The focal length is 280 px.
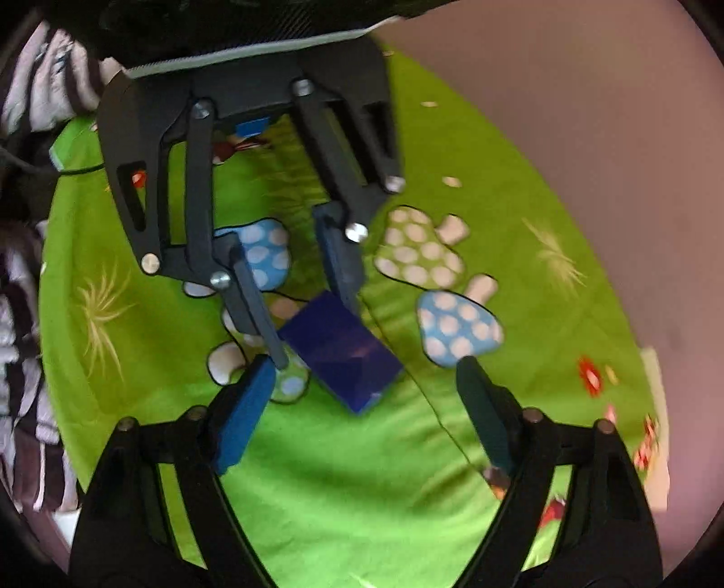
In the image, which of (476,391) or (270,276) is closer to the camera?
(476,391)

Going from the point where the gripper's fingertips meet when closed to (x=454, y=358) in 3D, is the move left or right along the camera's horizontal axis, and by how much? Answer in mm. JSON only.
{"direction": "right", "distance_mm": 49}

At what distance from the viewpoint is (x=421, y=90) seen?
0.835 ft

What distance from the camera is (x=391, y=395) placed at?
133mm

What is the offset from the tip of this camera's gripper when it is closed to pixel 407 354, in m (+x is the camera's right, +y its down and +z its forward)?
(0.022, 0.003, 0.016)

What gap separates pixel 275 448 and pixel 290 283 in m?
0.088

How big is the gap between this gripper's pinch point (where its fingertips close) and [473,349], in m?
0.066

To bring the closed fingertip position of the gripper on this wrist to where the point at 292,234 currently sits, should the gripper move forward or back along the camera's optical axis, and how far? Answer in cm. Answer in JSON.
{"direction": "forward", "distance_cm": 3.1}

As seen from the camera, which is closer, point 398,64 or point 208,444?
point 208,444

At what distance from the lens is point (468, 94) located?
10.47 inches

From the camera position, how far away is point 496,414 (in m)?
0.077

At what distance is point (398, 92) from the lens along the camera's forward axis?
0.805 feet

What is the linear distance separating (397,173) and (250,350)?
0.109m

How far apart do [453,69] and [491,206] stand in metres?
0.215

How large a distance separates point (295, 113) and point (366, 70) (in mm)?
38

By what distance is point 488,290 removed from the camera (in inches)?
6.68

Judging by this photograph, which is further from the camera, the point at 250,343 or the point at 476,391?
the point at 250,343

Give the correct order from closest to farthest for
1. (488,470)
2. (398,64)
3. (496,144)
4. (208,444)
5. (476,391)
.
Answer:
1. (208,444)
2. (476,391)
3. (488,470)
4. (496,144)
5. (398,64)

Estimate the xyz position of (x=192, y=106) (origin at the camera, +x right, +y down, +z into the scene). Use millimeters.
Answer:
(-65, -65, 73)

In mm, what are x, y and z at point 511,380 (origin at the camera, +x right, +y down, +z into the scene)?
(89, 61, 147)

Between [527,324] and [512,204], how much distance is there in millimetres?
103

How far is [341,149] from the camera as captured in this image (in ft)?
0.349

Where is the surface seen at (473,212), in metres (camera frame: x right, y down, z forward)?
(0.080, -0.052, 0.193)

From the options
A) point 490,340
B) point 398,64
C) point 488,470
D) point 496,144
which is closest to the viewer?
point 488,470

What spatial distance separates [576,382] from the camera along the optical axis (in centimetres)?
15.2

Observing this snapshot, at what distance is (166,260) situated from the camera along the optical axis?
0.293 ft

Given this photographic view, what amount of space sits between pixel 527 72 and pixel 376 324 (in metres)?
0.290
